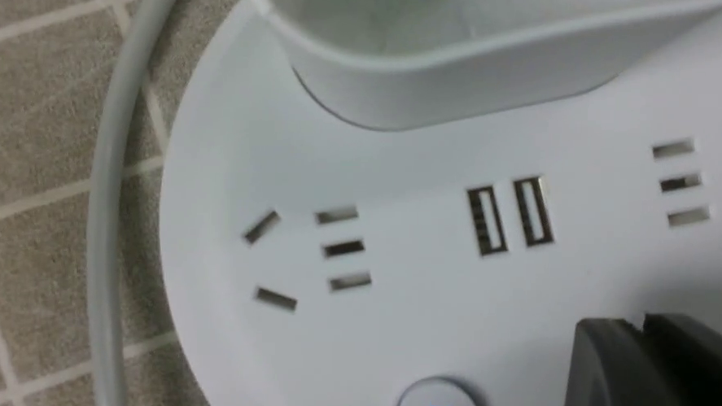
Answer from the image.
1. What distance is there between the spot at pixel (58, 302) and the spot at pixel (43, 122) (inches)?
1.6 in
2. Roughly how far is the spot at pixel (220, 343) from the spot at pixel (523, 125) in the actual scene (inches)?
2.8 in
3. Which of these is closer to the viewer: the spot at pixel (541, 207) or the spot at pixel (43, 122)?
the spot at pixel (541, 207)
